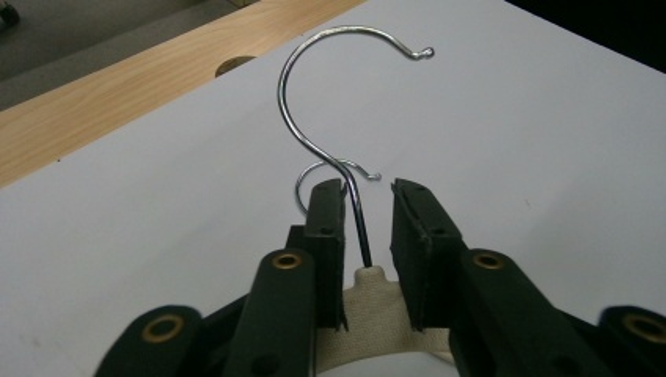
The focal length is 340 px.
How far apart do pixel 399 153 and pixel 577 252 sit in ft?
0.380

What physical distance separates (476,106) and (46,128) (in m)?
0.316

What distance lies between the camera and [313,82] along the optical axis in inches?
10.15

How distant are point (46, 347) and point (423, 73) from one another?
285 millimetres

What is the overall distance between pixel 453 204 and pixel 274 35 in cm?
23.3

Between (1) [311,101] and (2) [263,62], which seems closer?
(1) [311,101]

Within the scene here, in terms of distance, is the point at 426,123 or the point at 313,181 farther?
the point at 426,123

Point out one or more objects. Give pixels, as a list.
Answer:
- wire hook [281,95]

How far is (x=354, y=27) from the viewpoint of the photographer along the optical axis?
0.289m

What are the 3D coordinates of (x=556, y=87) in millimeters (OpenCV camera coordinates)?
(181, -81, 272)

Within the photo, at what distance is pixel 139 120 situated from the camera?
22.7 cm

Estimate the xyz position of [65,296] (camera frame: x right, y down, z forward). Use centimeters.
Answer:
(-12.8, 5.2, 16.2)

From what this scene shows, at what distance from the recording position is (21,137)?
23.8cm

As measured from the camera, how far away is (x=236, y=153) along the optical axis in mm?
216

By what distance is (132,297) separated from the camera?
163 mm

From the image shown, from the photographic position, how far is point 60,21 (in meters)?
1.295

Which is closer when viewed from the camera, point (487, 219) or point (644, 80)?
point (487, 219)

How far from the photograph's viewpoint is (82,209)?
18.8 cm
